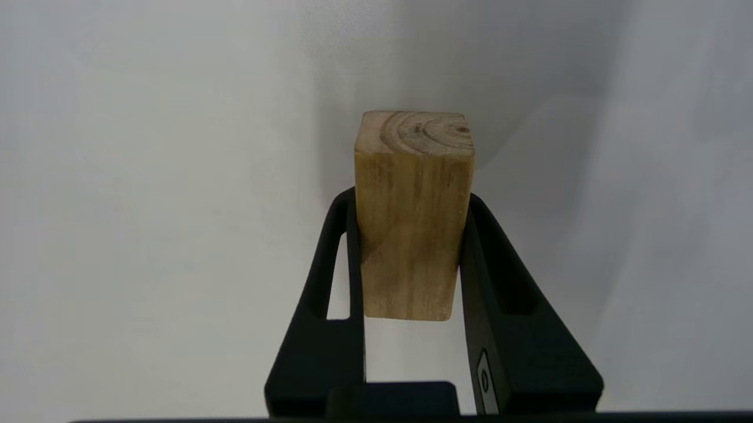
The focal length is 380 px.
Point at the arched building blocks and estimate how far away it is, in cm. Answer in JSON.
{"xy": [414, 230], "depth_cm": 10.3}
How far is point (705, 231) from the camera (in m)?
0.129
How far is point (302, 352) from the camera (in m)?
0.071
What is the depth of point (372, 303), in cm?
12.0
